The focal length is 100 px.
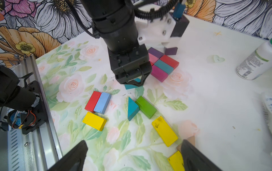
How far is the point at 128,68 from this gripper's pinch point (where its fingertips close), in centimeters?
11.2

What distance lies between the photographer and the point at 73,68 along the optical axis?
1.270ft

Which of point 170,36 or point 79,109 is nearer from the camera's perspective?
point 170,36

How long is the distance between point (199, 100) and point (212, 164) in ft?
0.775

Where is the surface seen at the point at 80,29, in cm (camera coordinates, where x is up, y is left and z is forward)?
(31.9, 30.3, 54.5)

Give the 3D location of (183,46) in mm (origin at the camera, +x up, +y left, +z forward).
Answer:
(154, -193, 366)

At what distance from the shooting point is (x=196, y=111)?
0.249 m

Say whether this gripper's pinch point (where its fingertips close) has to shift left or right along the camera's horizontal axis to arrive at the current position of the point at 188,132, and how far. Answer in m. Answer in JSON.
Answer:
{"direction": "right", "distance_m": 0.131}

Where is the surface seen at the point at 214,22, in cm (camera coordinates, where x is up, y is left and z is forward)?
(28.2, -37.1, 43.3)

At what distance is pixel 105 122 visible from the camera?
10.50 inches

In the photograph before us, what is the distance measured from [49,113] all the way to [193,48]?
541 millimetres

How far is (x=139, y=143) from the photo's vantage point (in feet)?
0.761

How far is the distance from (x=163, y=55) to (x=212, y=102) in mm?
195

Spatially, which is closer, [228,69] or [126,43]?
[126,43]

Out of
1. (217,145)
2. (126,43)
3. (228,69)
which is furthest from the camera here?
(228,69)

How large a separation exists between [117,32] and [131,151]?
23.2cm

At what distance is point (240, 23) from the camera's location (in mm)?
377

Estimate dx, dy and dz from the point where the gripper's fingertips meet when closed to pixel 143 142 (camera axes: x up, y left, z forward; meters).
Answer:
(-0.069, -0.024, 0.136)

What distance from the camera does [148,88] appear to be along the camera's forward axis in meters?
0.300

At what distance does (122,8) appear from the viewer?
0.121m

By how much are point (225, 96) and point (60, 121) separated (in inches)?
18.87

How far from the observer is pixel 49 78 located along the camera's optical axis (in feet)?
1.254

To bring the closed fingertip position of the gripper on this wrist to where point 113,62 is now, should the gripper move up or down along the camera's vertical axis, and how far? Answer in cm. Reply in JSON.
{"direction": "up", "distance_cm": 9.3}

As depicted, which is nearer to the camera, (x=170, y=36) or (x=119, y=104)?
(x=170, y=36)

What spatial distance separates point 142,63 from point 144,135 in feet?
0.541

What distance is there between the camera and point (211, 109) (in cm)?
24.6

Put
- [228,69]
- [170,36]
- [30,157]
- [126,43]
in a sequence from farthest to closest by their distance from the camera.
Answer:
[228,69], [30,157], [170,36], [126,43]
